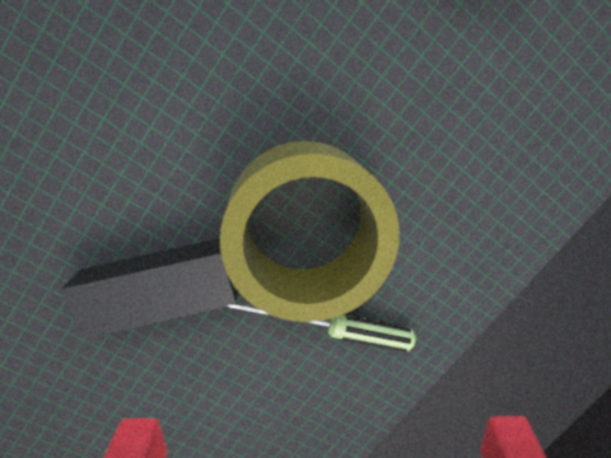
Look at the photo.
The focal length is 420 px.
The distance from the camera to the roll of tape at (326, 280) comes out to 26.8 centimeters.
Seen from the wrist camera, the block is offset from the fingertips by 10.4 centimeters to the left.
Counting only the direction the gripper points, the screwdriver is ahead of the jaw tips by 14.9 centimeters.
